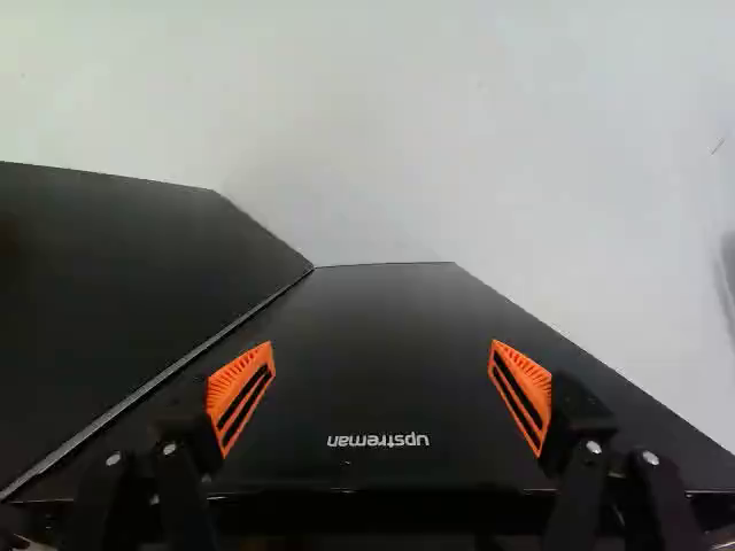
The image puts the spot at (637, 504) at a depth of 9.7 cm.
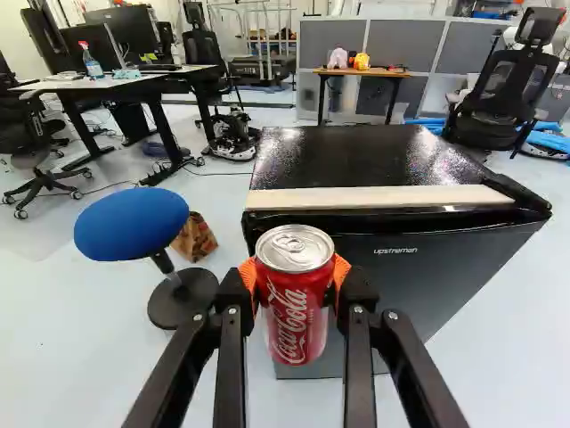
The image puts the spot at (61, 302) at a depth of 105.7 cm.
